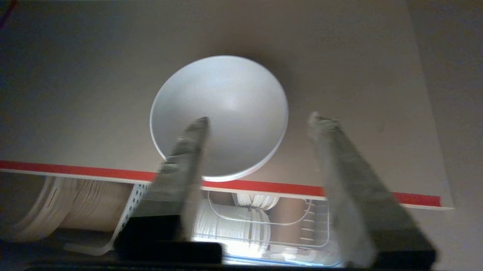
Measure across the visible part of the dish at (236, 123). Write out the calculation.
Actual size ≈ 12.3 cm
Endpoints: (161, 86), (279, 145)
Size in the image = √((279 − 161)² + (145 − 86)²) = 132 px
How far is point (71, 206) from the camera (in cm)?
36.7
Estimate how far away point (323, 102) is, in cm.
27.6
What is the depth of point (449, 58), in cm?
23.4
